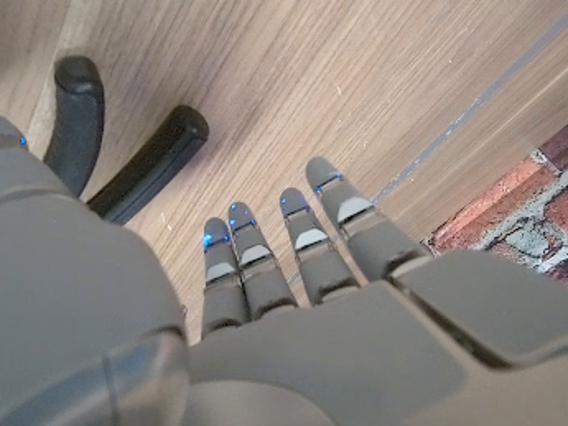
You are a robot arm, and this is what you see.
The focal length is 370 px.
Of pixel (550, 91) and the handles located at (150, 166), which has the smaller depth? The handles located at (150, 166).
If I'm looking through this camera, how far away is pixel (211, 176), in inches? ~10.3 in.
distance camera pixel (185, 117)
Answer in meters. ~0.198 m.
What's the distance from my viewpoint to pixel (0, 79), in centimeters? ~14.2 cm.
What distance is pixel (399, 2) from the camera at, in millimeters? ~236 mm.
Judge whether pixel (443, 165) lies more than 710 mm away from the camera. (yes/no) No.
